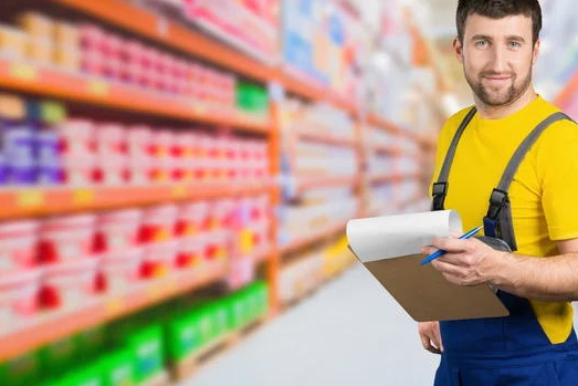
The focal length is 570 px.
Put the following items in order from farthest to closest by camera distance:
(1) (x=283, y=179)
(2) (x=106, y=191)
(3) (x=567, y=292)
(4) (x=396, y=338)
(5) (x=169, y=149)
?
(1) (x=283, y=179)
(4) (x=396, y=338)
(5) (x=169, y=149)
(2) (x=106, y=191)
(3) (x=567, y=292)

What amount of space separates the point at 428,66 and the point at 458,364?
11.0 metres

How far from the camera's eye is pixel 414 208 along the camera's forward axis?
11619 mm

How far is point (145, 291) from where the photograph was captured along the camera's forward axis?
98.0 inches

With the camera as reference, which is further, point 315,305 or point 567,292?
point 315,305

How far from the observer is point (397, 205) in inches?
364

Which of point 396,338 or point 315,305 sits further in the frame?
point 315,305

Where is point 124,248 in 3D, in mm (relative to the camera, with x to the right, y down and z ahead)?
(-686, 230, 2390)

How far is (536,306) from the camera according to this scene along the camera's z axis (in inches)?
37.5

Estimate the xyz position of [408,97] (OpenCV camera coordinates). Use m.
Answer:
(2.04, -1.63, 9.72)

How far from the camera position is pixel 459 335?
1.03 meters

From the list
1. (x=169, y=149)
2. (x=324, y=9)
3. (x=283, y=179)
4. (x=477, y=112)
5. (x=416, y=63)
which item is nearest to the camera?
(x=477, y=112)

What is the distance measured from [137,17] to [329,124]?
292 centimetres

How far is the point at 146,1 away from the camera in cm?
266

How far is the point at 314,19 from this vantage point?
15.3ft

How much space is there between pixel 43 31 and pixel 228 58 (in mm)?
1372

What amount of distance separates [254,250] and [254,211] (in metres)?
0.25

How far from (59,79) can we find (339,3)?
4.20 meters

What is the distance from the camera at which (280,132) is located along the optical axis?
156 inches

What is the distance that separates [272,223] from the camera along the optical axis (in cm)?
391

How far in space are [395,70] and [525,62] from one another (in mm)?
7547

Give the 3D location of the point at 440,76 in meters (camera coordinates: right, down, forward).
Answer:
(3.56, -2.73, 13.35)

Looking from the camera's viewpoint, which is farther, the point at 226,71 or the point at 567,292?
the point at 226,71
